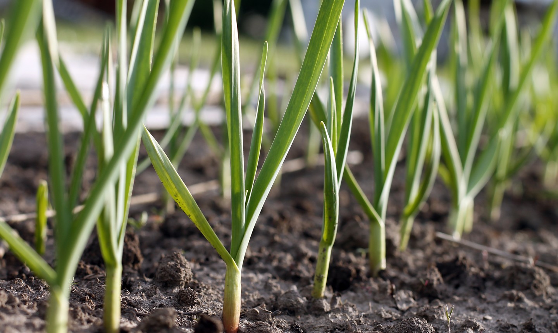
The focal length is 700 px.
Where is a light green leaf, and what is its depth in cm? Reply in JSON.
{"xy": [182, 193], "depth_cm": 47.5}
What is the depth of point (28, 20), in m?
0.36
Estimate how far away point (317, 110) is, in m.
0.57
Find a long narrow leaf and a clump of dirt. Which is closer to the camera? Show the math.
Long narrow leaf: at (257, 130), depth ≈ 48.8 cm
Clump of dirt: at (173, 271), depth ≈ 55.7 cm
Depths: 48.8 < 55.7
Closer: long narrow leaf
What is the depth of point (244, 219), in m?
0.48
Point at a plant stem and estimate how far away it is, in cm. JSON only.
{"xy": [231, 299], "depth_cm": 48.7}
